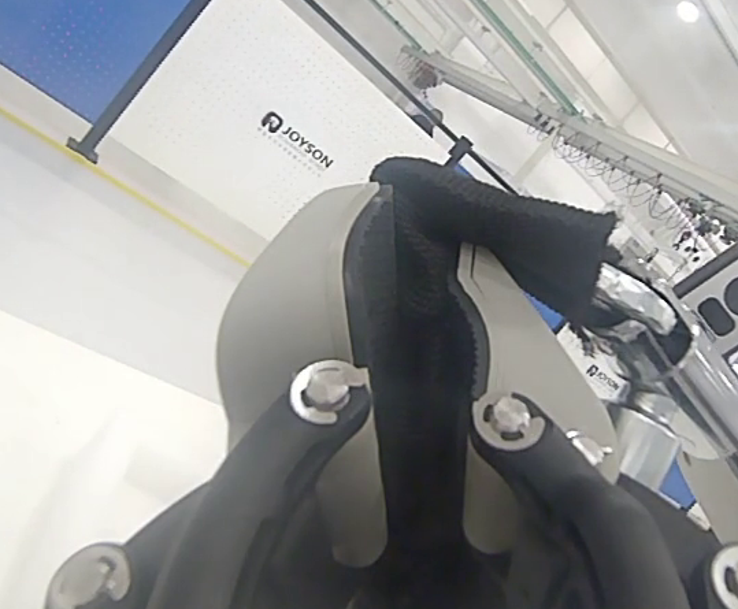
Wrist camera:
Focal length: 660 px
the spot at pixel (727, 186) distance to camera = 5.51m
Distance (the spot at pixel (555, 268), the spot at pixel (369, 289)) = 0.04m
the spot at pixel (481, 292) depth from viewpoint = 0.12m
